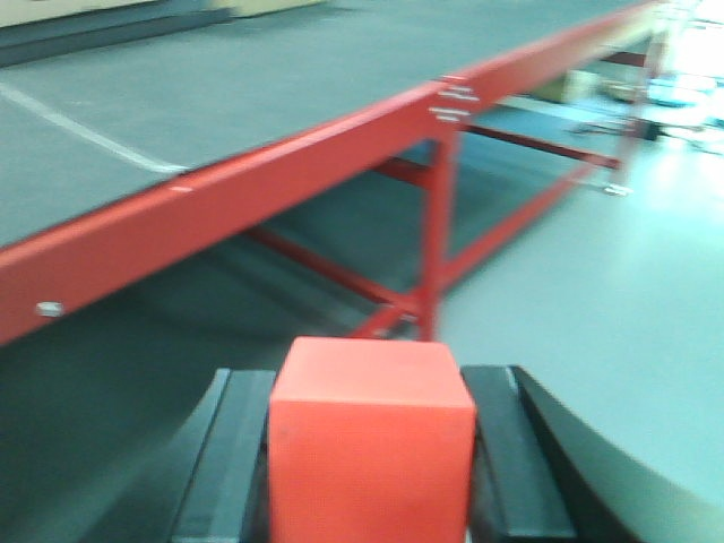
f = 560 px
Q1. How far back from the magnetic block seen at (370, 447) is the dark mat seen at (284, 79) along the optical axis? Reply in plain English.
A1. Subtracting the depth of the magnetic block seen at (370, 447) from that of the dark mat seen at (284, 79) gives 39.4 in.

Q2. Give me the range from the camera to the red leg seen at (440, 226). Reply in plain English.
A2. The camera depth at the red leg seen at (440, 226) is 49.6 in.

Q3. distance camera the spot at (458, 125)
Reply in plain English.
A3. The camera sees the spot at (458, 125) at a depth of 42.4 in.

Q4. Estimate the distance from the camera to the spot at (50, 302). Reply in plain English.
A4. Measured from the camera, the spot at (50, 302) is 25.0 in away.

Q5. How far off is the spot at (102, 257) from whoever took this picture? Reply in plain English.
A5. From where the picture was taken, the spot at (102, 257) is about 26.1 in away.

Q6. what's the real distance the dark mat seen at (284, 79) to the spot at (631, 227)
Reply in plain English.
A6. From the dark mat seen at (284, 79) to the spot at (631, 227) it is 59.0 in.

